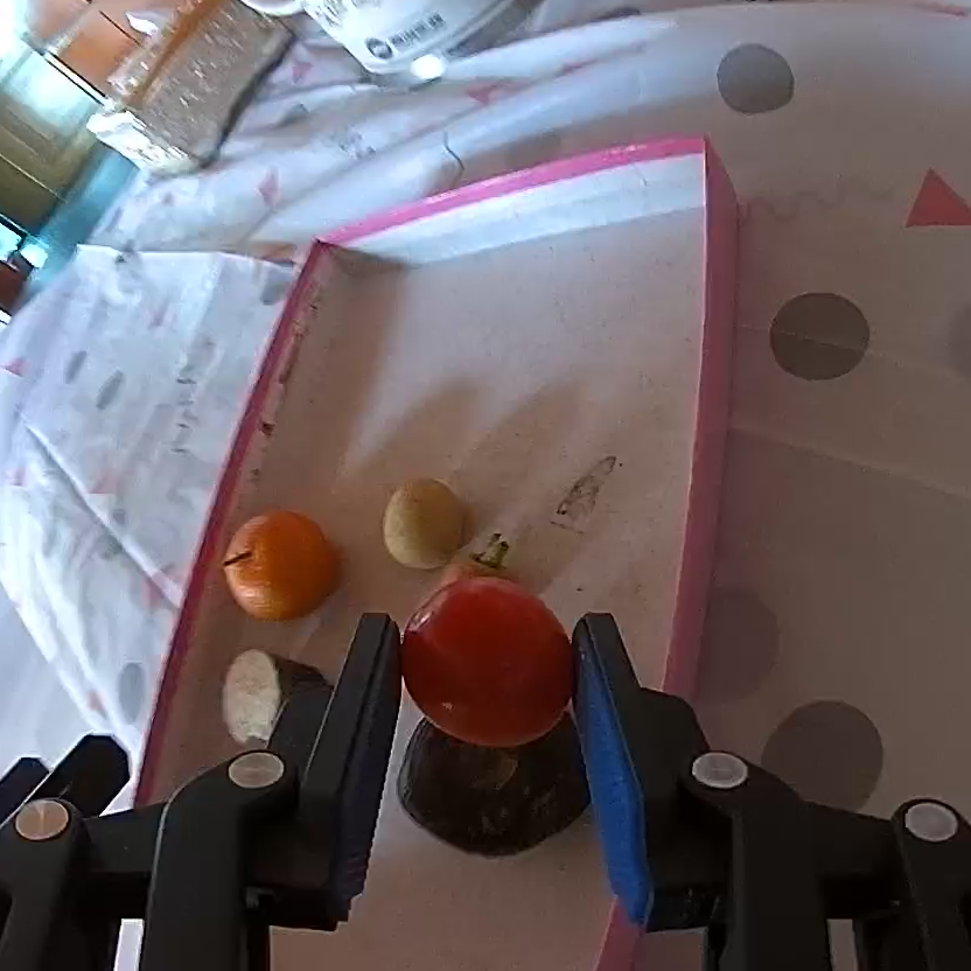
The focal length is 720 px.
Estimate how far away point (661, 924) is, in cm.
6.4
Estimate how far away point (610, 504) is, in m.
0.207
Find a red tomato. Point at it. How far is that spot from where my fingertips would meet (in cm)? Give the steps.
Where the fingertips would meet: at (488, 638), depth ≈ 12.9 cm
Red tomato: at (487, 662), depth ≈ 11.2 cm
Forward = object depth - fingertip depth = 11.2 - 12.9 = -1.7 cm
Right of the fingertips ≈ 0.0 cm
Down from the fingertips ≈ -0.1 cm
Total distance = sqrt(forward^2 + right^2 + down^2) = sqrt((-1.7)^2 + 0.0^2 + (-0.1)^2) = 1.7 cm
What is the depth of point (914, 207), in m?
0.191
